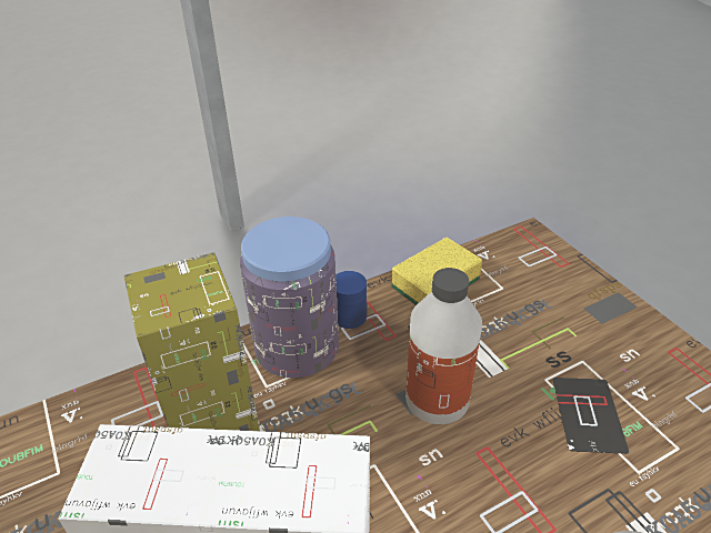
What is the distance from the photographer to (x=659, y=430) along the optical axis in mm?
585

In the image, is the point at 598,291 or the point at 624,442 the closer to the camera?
the point at 624,442

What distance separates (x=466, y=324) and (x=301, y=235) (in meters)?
0.173

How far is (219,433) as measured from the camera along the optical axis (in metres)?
0.359

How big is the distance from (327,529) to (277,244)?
0.304 m

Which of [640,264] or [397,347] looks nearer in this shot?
[397,347]

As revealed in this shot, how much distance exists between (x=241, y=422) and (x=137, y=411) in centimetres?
15.1

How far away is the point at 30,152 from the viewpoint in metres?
2.339

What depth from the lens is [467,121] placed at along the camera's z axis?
248.4 centimetres

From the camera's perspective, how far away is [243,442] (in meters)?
0.354

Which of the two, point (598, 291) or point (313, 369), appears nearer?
point (313, 369)

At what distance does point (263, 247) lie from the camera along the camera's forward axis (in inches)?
22.41

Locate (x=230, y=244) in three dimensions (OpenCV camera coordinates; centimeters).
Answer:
(-37.9, -6.6, 189.2)

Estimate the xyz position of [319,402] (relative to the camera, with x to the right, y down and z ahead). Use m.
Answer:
(-0.036, 0.134, 0.615)

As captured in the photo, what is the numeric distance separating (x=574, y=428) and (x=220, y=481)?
1.238ft

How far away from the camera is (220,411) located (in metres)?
0.498

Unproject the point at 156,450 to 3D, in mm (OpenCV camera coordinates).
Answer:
(-112, 104, 351)

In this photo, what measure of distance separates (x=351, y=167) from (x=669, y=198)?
1.070m

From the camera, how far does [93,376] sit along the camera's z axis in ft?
4.928

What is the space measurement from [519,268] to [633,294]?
0.436 feet

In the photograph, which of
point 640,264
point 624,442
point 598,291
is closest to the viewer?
point 624,442

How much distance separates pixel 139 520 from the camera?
320 mm

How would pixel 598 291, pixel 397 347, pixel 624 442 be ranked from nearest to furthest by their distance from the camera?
pixel 624 442, pixel 397 347, pixel 598 291
